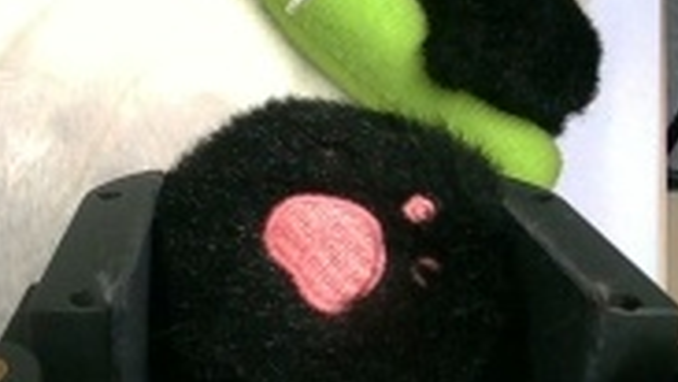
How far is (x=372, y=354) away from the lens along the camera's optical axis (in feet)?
0.238

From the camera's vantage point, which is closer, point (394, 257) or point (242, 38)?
point (394, 257)

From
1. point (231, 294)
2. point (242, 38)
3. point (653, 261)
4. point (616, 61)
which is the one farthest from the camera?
point (616, 61)

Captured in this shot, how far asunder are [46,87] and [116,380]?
40 mm

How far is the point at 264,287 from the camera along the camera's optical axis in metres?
0.074

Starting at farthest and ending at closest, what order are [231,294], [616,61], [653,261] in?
[616,61], [653,261], [231,294]

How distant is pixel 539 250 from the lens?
0.265 feet

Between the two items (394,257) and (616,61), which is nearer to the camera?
(394,257)

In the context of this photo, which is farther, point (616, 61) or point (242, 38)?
point (616, 61)

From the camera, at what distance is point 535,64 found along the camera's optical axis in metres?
0.107

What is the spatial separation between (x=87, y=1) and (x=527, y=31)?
0.057 meters

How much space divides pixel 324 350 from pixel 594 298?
24 mm

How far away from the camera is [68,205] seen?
0.091 metres

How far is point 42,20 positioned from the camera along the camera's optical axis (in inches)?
3.70

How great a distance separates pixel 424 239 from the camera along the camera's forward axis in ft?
0.257

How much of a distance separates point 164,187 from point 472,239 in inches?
1.31

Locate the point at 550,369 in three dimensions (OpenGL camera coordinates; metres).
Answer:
(0.020, -0.017, -0.079)

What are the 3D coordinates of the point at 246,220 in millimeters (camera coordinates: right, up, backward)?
(-9, -3, -78)

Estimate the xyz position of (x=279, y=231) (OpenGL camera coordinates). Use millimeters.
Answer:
(-6, -4, -77)

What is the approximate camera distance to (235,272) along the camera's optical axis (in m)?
0.076

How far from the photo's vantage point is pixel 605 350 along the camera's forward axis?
71 mm

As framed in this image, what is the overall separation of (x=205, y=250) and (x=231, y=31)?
0.116ft
